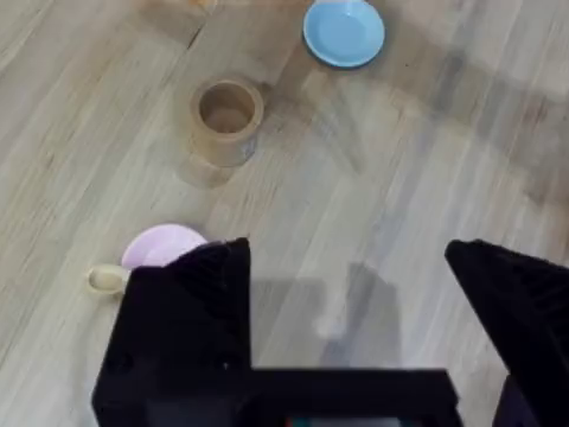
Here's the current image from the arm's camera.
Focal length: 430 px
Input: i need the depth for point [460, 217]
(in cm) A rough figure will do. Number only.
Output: 41
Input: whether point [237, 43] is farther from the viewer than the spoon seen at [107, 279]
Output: yes
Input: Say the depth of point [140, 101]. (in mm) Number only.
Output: 389
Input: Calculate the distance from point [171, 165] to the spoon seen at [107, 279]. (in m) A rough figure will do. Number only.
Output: 0.11
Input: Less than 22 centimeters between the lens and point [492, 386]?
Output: no
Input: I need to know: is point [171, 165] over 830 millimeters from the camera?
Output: no
